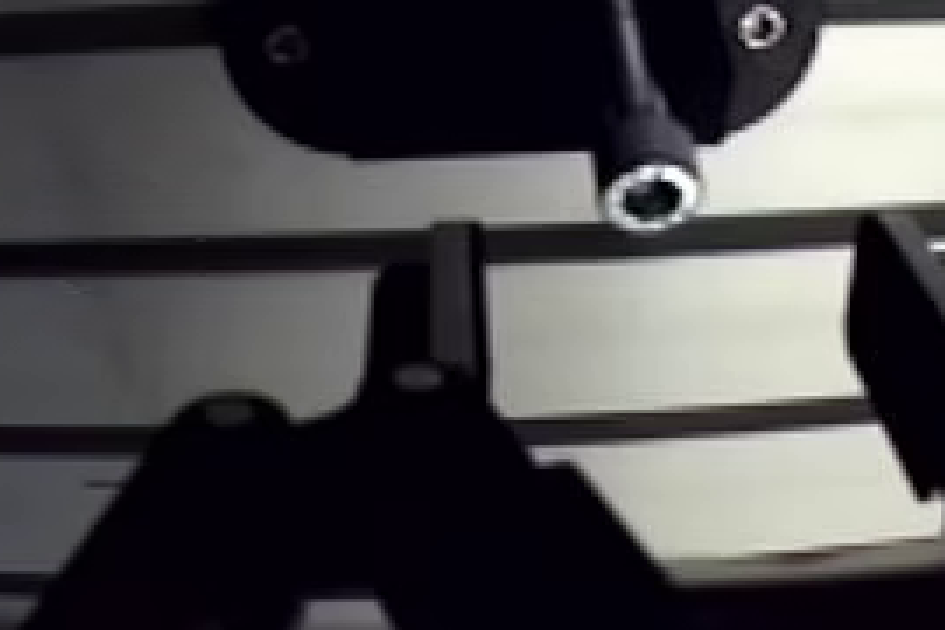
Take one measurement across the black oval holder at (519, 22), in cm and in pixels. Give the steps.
Actual size ≈ 10.3 cm
Opposite edges: (222, 59), (813, 59)
Size in pixels = 813 − 222 = 591 px
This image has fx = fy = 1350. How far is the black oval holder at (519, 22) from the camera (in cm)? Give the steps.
Distance from the camera = focal length × actual size / size in pixels = 1350 × 10.3 / 591 = 23.5 cm
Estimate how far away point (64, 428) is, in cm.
29.1
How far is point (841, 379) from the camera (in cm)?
28.1
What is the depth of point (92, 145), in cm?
25.0
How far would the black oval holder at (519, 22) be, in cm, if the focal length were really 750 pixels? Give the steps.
Distance from the camera = focal length × actual size / size in pixels = 750 × 10.3 / 591 = 13.1 cm
